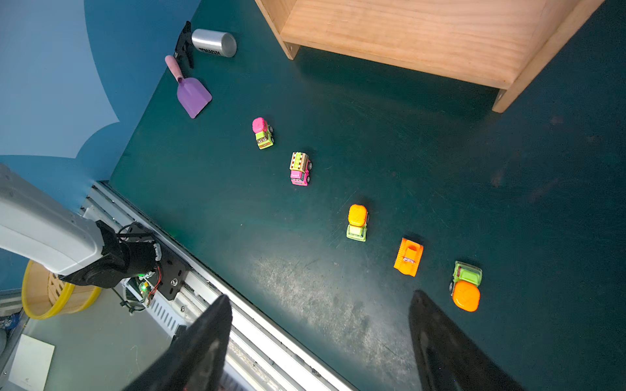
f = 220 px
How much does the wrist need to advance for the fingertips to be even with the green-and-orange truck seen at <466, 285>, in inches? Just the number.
4.7
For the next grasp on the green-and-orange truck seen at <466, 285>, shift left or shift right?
right
